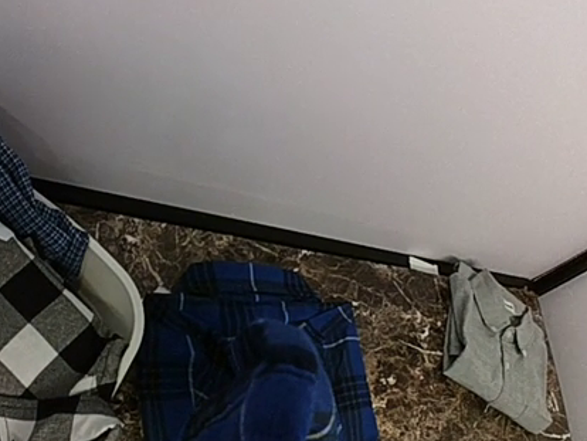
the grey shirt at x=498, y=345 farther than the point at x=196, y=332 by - 228 mm
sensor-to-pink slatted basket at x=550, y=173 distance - not in frame
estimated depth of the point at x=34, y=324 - 334 mm
